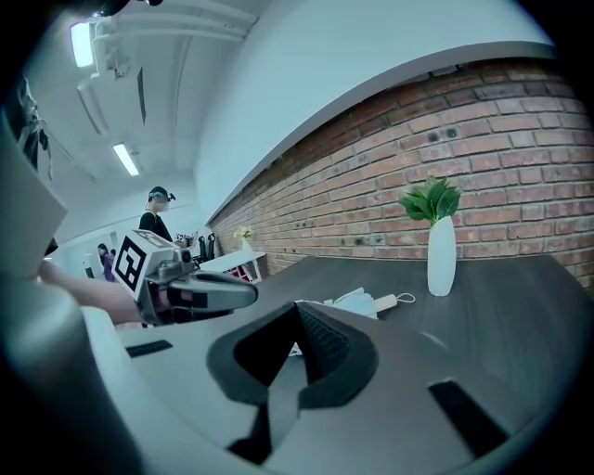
How far away from the viewer does the point at [311, 168] sit in cm? A rough figure will do.
Approx. 74 centimeters.
Please estimate how far the point at [365, 124] lies from the point at [273, 267]. I need it in cm. A rough figure will do.
Approx. 130 centimeters.
does the point at [273, 267] sit closer to the lens than the point at [368, 247] does
Nope.
Compute the depth of the point at [365, 124] in camera coordinates. I need it in cm. A rough figure will do.
Approx. 47 centimeters.
Which of these is closer to the viewer: the point at [208, 233] or the point at [409, 156]?
The point at [409, 156].
What distance separates the point at [351, 132] from the camera in cm? A rough figure will do.
Approx. 52 centimeters.
How long would a straight line from the point at [368, 247] to the point at [409, 156] be in cm? A rough figure will do.
Approx. 42 centimeters.
